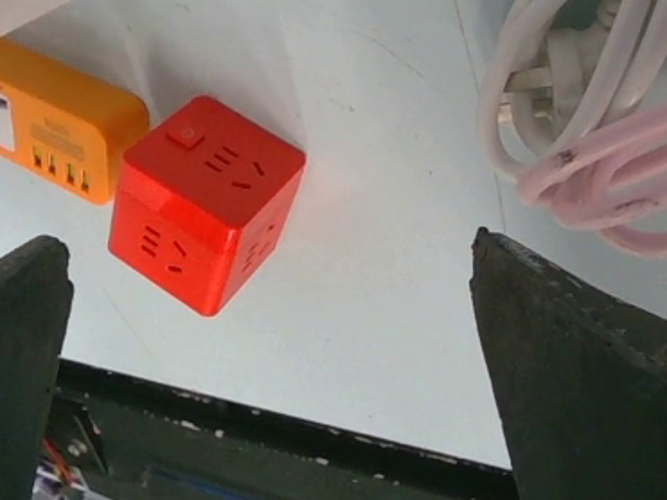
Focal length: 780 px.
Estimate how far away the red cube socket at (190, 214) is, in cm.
33.7
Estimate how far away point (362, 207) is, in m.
0.34
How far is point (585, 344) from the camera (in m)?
0.10
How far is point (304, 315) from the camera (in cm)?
39.3
